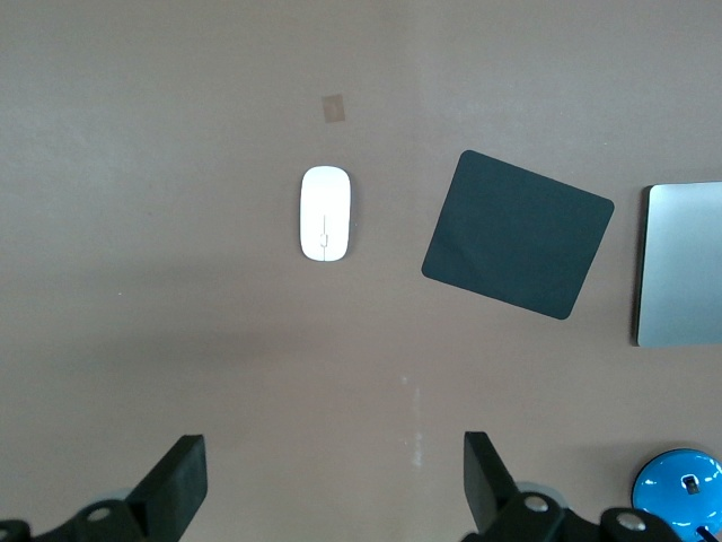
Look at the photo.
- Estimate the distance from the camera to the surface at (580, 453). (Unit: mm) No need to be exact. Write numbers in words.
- Six hundred eleven millimetres.
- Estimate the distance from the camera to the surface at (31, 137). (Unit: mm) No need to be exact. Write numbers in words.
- Five hundred eight millimetres.
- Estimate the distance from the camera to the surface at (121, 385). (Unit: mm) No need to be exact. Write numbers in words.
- Five hundred seventy millimetres.
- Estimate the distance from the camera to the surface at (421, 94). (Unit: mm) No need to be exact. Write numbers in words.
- Five hundred fourteen millimetres.
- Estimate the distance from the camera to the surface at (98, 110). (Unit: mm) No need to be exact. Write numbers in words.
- Five hundred five millimetres.
